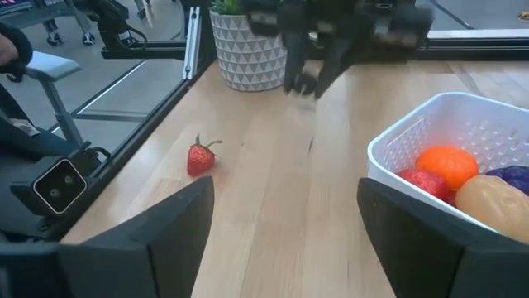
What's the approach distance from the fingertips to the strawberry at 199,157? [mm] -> Roughly 187 mm ahead of the tips.
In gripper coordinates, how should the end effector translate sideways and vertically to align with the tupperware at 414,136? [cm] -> In the gripper frame, pointing the fingers straight at the tupperware at 414,136 calls for a shift of 13.1 cm to the right and 2.3 cm down.
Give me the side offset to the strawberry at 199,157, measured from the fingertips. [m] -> Best guess: 0.084 m to the left.
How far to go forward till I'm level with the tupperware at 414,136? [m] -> 0.142 m more.
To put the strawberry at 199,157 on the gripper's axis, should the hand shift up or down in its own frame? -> For pointing at the strawberry at 199,157, the required vertical shift in the gripper's own frame is down.
